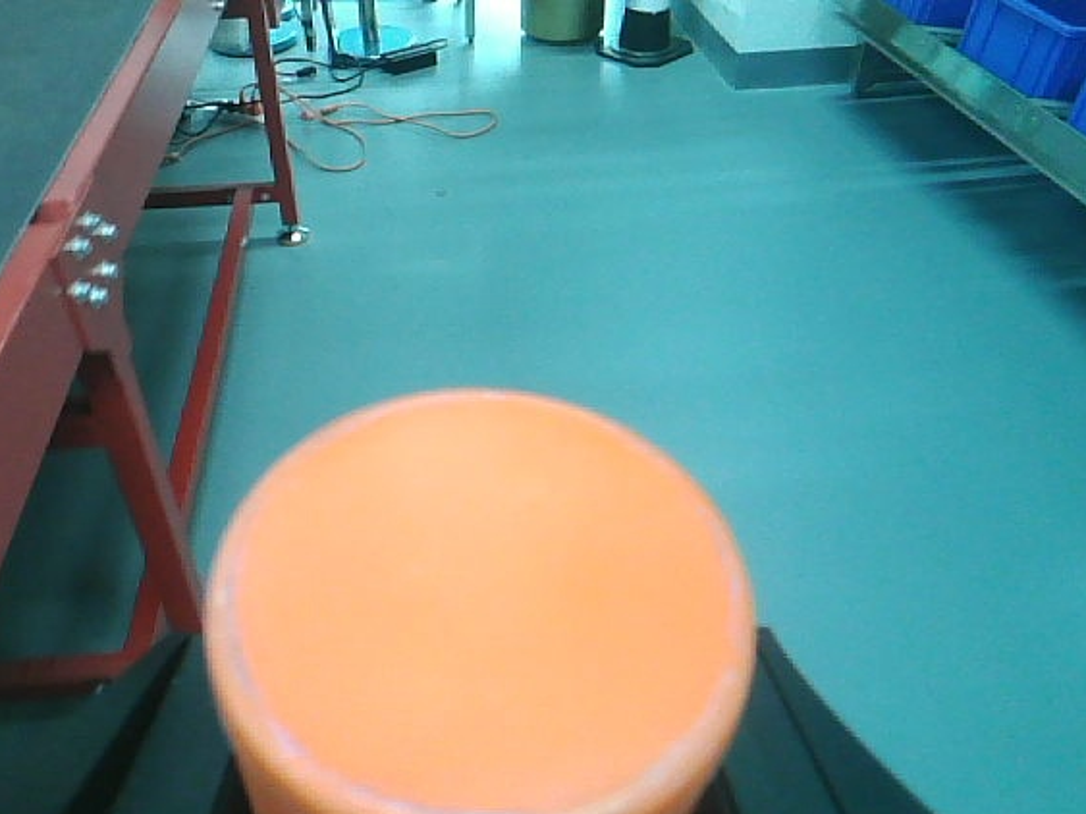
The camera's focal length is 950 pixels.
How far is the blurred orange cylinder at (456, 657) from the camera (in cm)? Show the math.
Physical size ≈ 4.8 cm
Opposite edges: (207, 657), (753, 657)
Size in the image = 753 − 207 = 546 px
Depth = focal length × physical size ÷ size in the image = 950 × 4.8 ÷ 546 = 8.4 cm
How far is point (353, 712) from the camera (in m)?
0.080
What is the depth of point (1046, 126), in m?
1.850
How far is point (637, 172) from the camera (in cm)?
245.7
